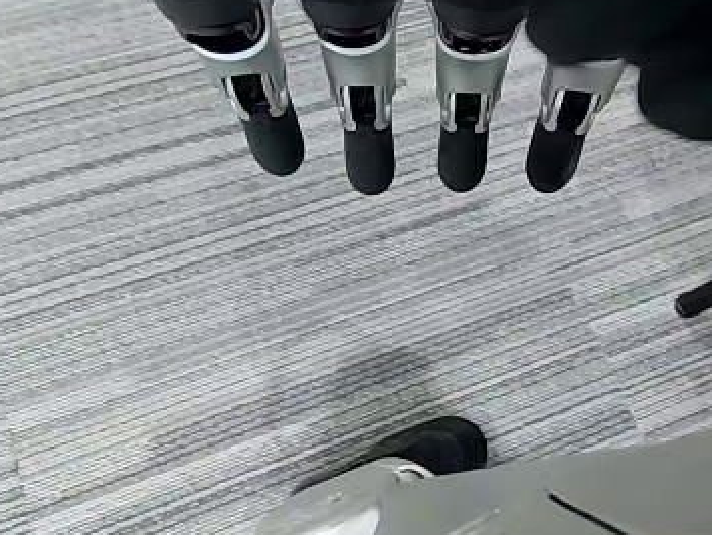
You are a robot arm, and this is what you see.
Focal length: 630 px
Length of the straight line joining the surface at (696, 326) and the surface at (602, 85)? Tell me briefly.
Answer:
roughly 60.1 centimeters
Let me know the depth of the surface at (387, 407). Tell me briefly.
Answer:
Depth: 61.1 centimeters.
Would you say the surface at (648, 113) is behind the surface at (696, 326), depth-wise, from the camera's view? Write 1 for yes and 0 for no.
Answer:
0
Please determine whether the surface at (602, 85) is closer to the camera than the surface at (622, 519). Write 1 for yes and 0 for no.
Answer:
0
Kindly provide the distance between the surface at (612, 35) and the surface at (622, 519). Tell me briefly.
Answer:
Somewhere around 9.3 centimeters.
Say the depth of the surface at (612, 35). Tell me briefly.
Answer:
Around 6.4 centimeters.
